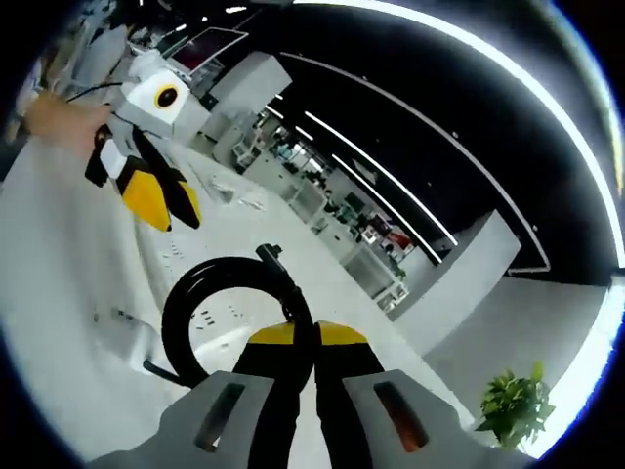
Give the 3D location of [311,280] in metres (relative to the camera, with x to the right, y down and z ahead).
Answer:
(0.001, 0.134, 0.583)

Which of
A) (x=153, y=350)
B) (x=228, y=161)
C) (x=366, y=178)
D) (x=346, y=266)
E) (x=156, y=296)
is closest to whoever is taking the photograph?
(x=153, y=350)

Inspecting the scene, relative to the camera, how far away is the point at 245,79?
3381 mm

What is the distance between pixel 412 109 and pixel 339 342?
3213 millimetres

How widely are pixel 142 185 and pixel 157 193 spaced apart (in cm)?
1.5

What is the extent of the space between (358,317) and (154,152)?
679mm

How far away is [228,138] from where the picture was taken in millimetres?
3406

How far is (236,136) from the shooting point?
334.6cm

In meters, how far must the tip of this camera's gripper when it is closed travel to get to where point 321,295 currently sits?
0.443

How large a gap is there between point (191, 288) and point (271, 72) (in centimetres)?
515.3

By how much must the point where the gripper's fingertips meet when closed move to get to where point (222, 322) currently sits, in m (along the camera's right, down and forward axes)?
(-0.123, 0.056, 0.099)

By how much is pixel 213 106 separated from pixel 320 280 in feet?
14.971

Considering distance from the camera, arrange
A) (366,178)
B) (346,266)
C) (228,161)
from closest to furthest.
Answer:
(346,266) < (228,161) < (366,178)

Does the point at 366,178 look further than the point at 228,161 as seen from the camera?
Yes

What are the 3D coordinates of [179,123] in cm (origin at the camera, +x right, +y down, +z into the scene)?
(-131.1, -110.1, 154.1)

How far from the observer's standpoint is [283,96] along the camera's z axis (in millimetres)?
4906

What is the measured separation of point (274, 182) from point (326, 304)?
250.1cm

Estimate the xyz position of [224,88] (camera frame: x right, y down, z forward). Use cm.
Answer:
(-194.3, -326.8, 350.2)

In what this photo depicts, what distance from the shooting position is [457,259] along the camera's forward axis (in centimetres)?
237.5

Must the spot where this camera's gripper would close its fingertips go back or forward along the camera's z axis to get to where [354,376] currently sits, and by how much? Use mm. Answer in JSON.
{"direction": "back", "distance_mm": 64}

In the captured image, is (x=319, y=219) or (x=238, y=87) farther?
(x=238, y=87)

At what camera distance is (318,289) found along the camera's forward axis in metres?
0.574

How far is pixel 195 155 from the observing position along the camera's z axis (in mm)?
585

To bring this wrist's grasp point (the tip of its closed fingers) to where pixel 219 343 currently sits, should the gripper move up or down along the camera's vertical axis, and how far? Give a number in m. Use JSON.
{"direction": "down", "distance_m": 0.071}

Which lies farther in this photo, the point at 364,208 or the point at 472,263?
the point at 364,208

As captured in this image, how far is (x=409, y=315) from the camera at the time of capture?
8.245 feet

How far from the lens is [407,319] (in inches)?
98.86
